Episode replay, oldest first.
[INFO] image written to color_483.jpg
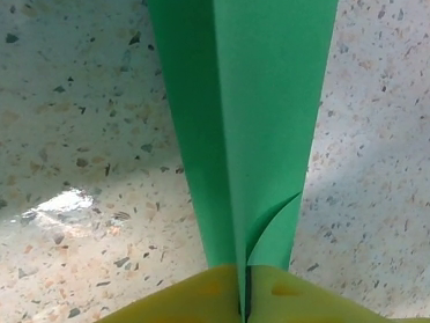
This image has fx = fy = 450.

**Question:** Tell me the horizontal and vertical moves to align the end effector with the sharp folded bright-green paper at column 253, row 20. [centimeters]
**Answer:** 0.1 cm right and 4.4 cm up

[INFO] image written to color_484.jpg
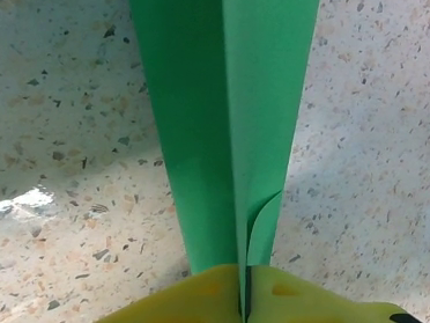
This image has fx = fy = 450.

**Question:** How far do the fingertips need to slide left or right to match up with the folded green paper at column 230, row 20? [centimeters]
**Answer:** 0.4 cm left

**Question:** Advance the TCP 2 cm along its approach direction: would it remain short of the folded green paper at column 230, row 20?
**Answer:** yes

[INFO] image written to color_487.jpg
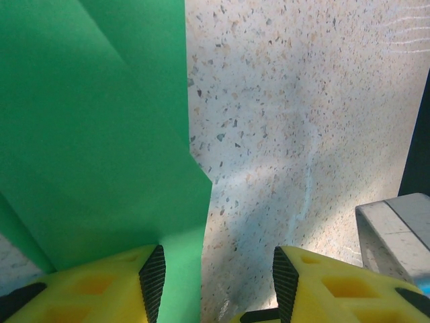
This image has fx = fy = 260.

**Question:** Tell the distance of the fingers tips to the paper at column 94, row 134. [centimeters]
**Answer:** roughly 5.9 cm

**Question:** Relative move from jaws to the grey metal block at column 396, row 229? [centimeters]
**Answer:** 5.6 cm right, 1.7 cm up and 0.4 cm back

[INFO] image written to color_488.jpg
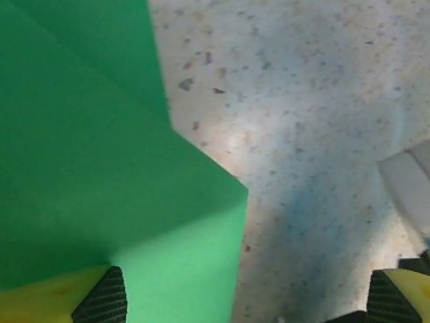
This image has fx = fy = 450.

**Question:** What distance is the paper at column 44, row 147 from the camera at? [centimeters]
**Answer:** roughly 7.6 cm

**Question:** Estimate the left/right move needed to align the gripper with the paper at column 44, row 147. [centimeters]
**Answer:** 3.4 cm left

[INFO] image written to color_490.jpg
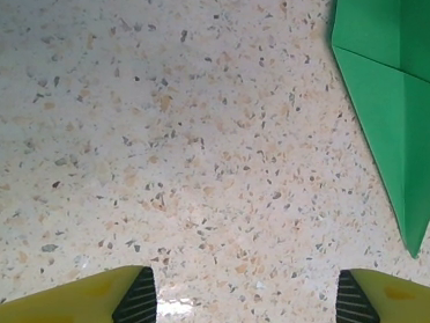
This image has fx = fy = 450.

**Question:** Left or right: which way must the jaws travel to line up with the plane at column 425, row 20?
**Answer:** right

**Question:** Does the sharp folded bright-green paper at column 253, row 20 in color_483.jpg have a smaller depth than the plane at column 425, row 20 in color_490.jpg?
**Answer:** yes

